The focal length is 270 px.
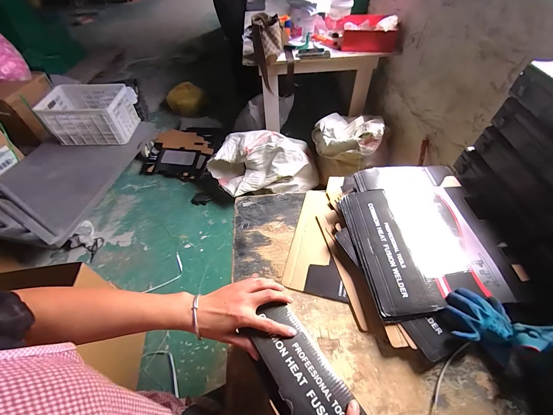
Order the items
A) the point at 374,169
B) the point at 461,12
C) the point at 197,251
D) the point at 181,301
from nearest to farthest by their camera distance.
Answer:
the point at 181,301 < the point at 374,169 < the point at 461,12 < the point at 197,251

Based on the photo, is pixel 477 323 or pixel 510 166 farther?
pixel 510 166

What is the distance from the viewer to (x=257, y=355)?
1.358 ft

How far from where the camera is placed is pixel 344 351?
578 mm

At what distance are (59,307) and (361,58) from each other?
1.760m

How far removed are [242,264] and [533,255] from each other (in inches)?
27.06

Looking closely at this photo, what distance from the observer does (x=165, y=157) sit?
6.894ft

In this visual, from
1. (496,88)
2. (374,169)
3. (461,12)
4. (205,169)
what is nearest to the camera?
(374,169)

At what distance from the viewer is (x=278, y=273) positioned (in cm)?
68.8

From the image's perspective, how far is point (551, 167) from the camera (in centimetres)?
62.2

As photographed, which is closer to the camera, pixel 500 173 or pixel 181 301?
pixel 181 301

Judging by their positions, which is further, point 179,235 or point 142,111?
point 142,111

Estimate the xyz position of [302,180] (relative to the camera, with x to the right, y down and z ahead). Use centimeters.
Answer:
(17.0, -17.3, 171.9)

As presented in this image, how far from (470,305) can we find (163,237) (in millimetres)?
1611

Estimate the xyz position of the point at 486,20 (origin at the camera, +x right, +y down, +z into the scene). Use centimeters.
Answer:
(73.6, -65.6, 93.3)

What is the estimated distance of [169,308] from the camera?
402mm

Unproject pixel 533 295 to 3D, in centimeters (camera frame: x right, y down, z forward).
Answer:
(56.1, 19.1, 57.9)

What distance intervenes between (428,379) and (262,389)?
339 mm

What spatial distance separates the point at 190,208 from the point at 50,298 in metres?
1.522

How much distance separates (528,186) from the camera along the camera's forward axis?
0.666 metres

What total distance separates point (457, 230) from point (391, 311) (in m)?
0.297

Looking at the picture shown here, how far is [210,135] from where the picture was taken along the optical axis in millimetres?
2151

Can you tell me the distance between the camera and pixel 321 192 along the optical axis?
859 millimetres
